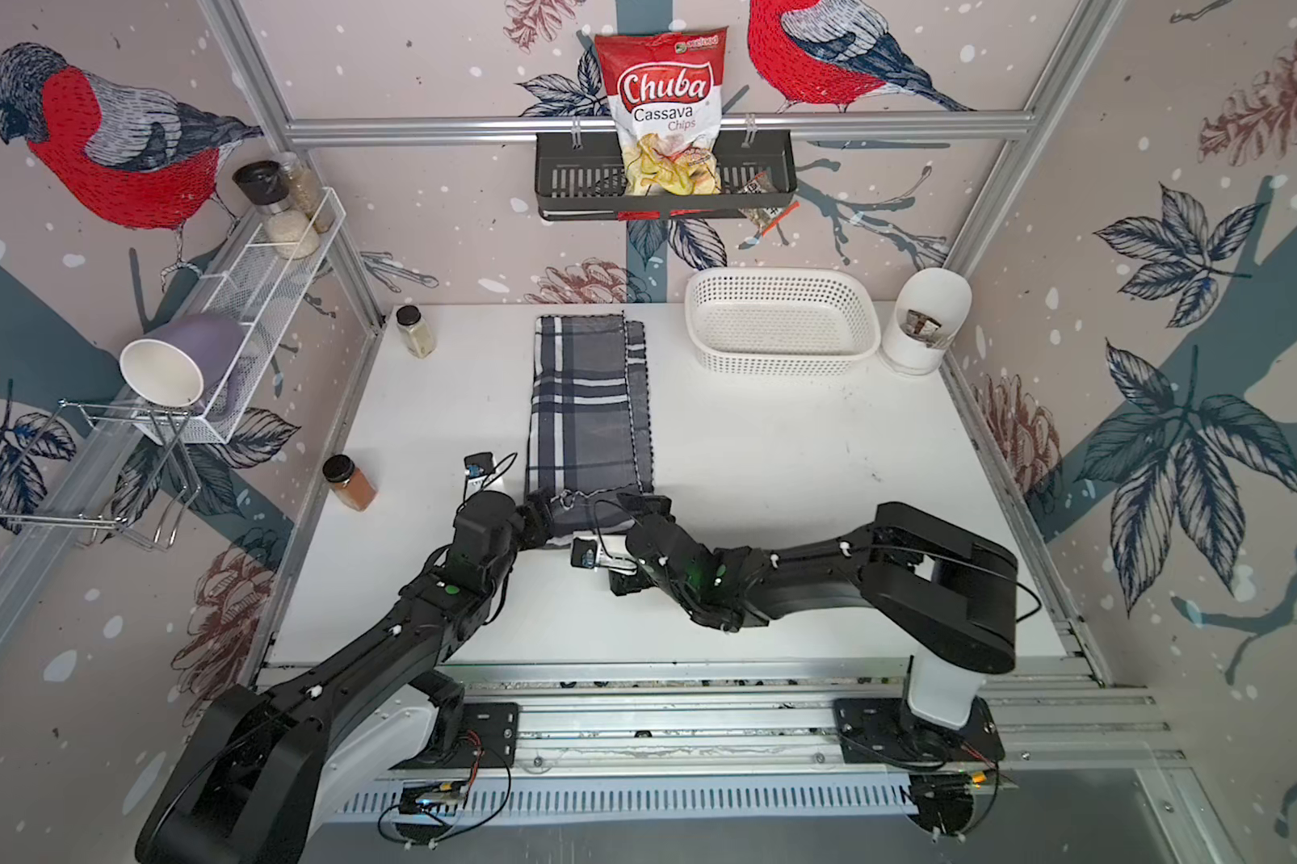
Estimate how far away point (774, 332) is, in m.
1.19
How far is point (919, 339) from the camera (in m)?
1.05
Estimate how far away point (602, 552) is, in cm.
74.5
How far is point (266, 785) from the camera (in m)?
0.41
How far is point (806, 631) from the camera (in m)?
0.85
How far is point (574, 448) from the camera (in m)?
1.02
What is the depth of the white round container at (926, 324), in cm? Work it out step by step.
Edges: (913, 377), (940, 270)
Physical size ≈ 20.4 cm
Apparent size = √((940 - 913)² + (377 - 270)²) = 110 px
Focal length ≈ 590 px
Depth = focal length · physical size / apparent size = 590 · 20.4 / 110 = 109.4 cm
